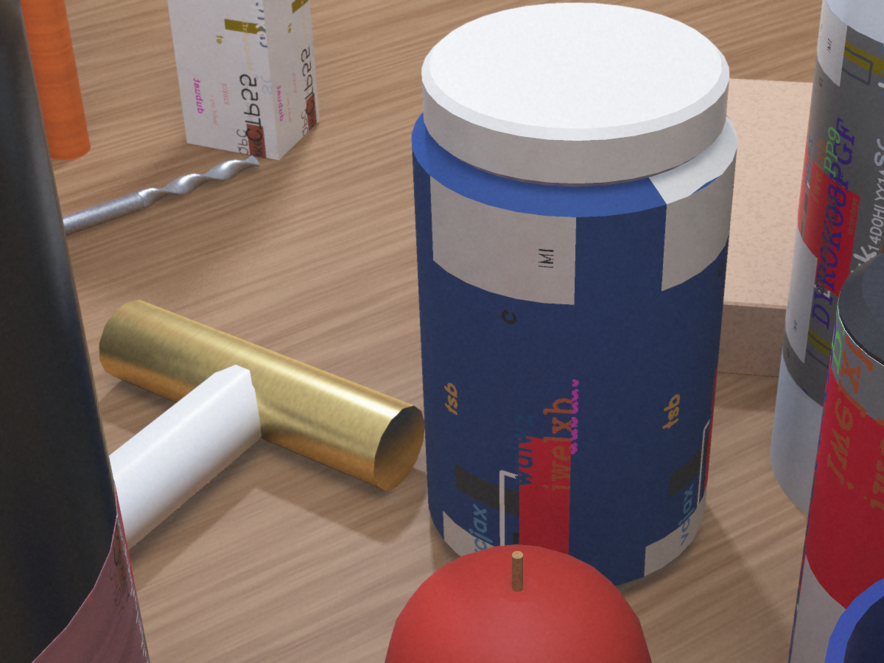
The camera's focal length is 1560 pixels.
Question: From the camera's point of view, how much farther is the hammer at <239, 413> than point <650, 411>?
Answer: Roughly 75 mm

Question: From this vantage point, how far off is the jar at <572, 280>?
Answer: Roughly 367 mm

Question: Estimate the real-world distance between the jar at <572, 280> and point <555, 470>.
Answer: Roughly 59 mm

Question: Checking: how far is the hammer at <239, 413> from point <71, 100>?
Answer: Roughly 224 mm

